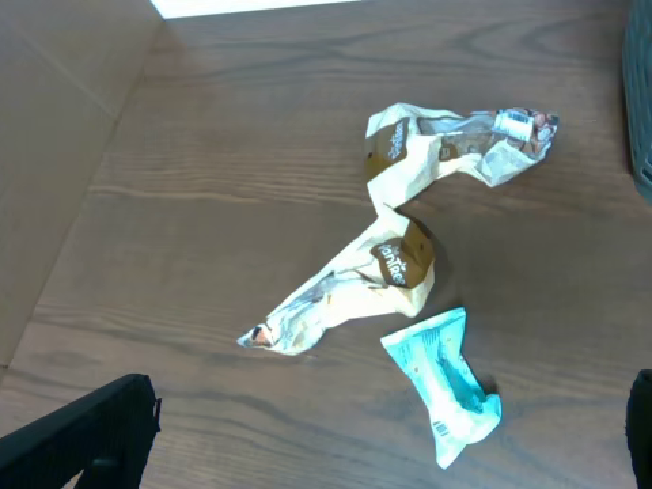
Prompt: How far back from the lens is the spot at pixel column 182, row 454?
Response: 477mm

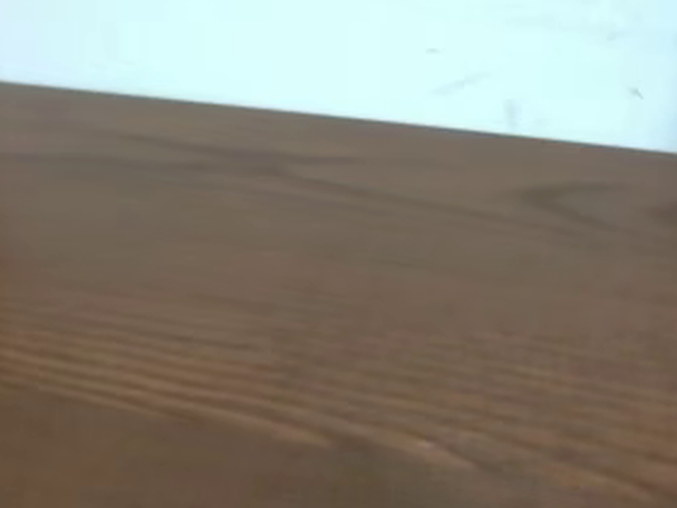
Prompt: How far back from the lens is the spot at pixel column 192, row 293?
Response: 433mm

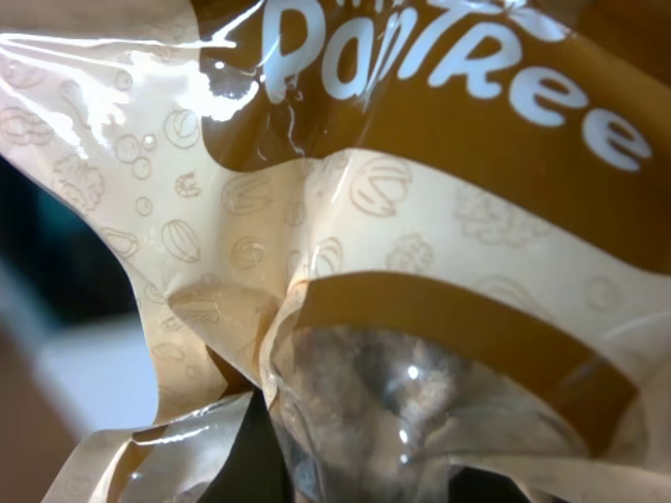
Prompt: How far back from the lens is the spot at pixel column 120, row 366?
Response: 958mm

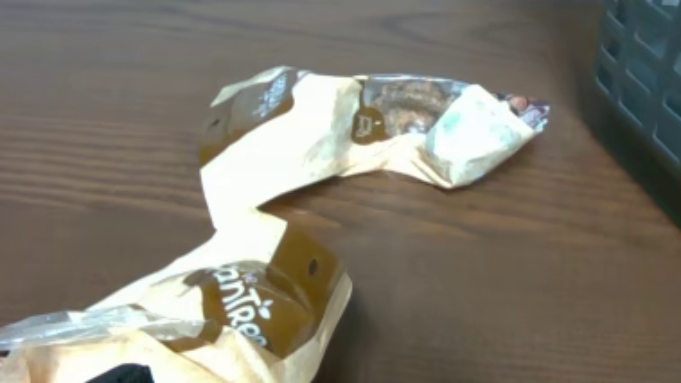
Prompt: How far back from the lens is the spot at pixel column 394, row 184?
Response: 353mm

